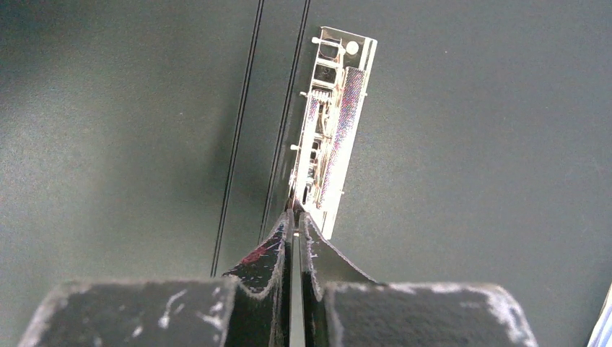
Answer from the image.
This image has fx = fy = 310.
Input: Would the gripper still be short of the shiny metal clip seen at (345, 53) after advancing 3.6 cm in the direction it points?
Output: yes
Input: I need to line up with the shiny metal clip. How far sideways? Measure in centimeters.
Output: 2 cm right
